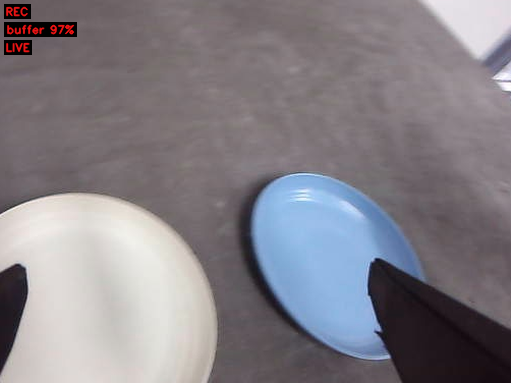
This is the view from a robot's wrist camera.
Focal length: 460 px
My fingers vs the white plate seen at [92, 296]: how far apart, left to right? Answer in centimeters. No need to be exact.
9 cm to the left
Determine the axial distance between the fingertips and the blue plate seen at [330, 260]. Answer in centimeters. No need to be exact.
32 cm
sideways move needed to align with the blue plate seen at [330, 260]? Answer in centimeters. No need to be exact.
14 cm to the right
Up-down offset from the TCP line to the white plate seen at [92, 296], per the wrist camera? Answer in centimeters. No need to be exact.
16 cm down
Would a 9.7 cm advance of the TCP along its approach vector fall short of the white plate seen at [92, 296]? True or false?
true
